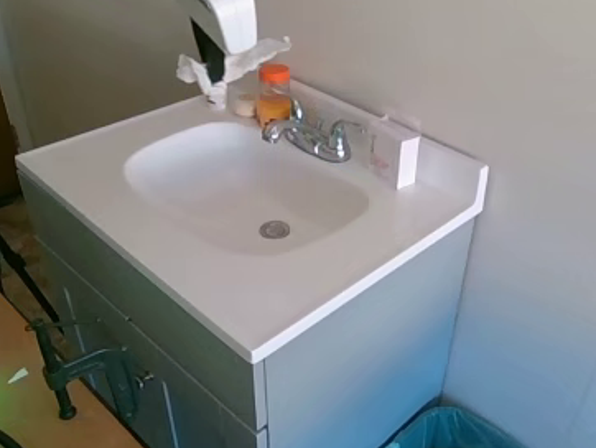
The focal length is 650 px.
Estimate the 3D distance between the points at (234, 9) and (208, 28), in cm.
6.3
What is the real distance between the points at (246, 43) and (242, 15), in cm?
3.3
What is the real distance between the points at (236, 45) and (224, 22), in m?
0.03
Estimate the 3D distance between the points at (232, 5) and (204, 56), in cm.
14.2
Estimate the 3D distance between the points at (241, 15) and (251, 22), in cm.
1.5
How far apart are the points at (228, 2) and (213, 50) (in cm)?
12.9
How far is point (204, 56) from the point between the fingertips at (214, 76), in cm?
4.2
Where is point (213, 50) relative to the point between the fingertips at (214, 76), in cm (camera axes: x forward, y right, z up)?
-4.9, 0.8, 2.1
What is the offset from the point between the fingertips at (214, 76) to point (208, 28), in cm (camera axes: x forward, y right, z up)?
-11.5, 1.5, 2.8
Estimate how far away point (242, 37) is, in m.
0.73
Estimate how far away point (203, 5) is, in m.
0.73
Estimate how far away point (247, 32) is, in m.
0.73
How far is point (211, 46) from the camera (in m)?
0.81
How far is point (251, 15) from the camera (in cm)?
71.7
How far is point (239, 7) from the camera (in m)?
0.70
